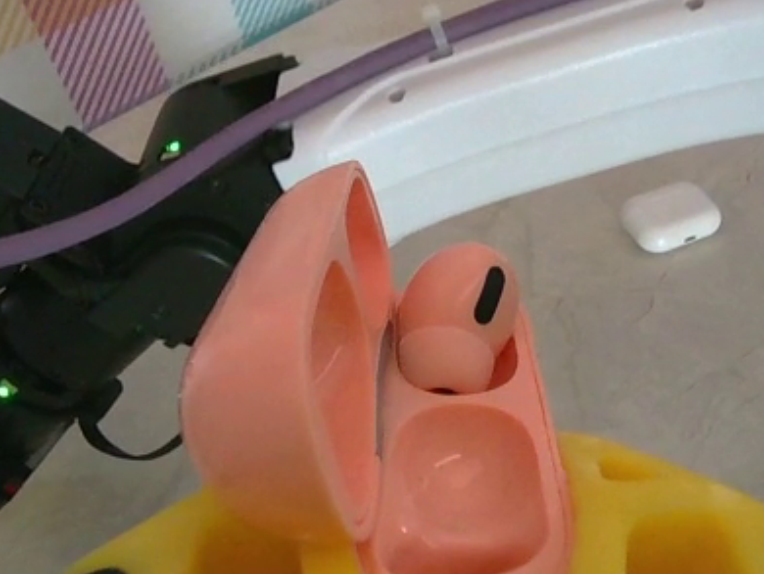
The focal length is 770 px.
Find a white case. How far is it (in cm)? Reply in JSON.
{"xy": [670, 222], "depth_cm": 48.4}
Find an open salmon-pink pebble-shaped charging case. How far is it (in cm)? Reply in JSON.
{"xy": [449, 492], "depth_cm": 7.9}
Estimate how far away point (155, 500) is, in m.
0.39
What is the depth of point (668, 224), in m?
0.48
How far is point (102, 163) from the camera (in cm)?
28.5
